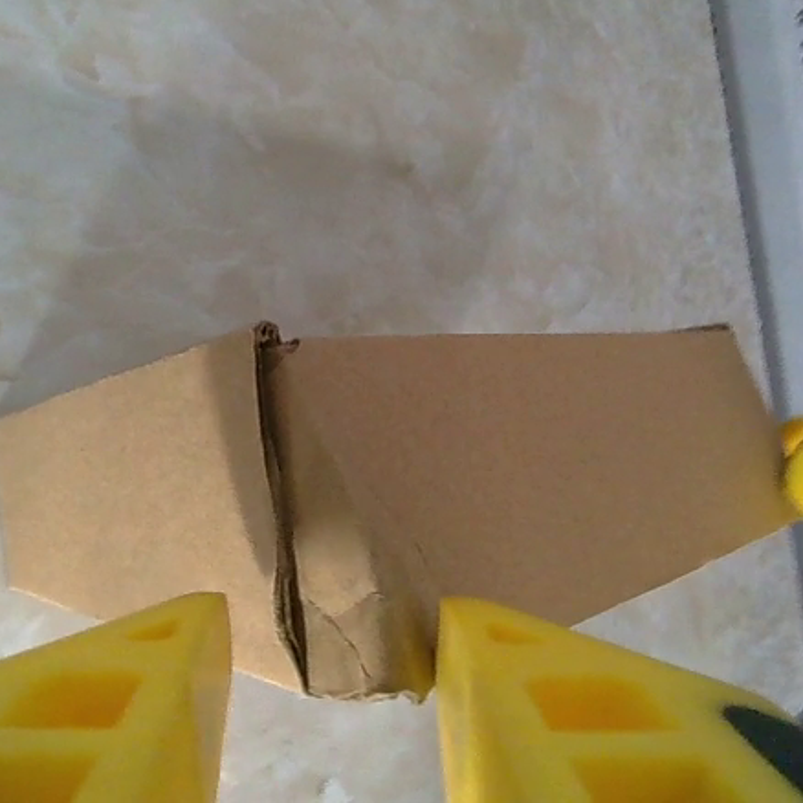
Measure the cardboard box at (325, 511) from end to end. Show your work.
Physical size ≈ 21.6 cm
Opposite edges: (2, 509), (790, 515)
Size in the image = √((790 - 2)² + (515 - 509)²) = 788 px
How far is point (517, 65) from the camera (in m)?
0.412
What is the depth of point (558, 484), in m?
0.144
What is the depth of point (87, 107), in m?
0.249
